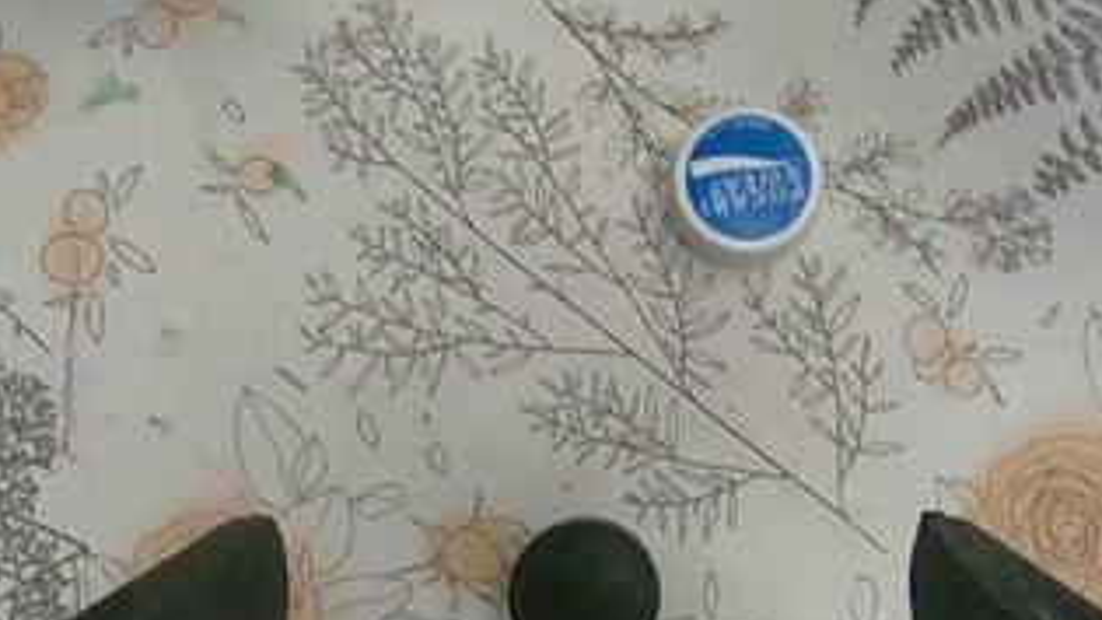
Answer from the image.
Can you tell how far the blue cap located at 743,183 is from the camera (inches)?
10.5 in.
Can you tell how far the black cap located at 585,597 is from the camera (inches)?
10.3 in.
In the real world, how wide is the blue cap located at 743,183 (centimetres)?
2.8 cm.
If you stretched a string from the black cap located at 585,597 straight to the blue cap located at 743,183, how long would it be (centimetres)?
8.5 cm.
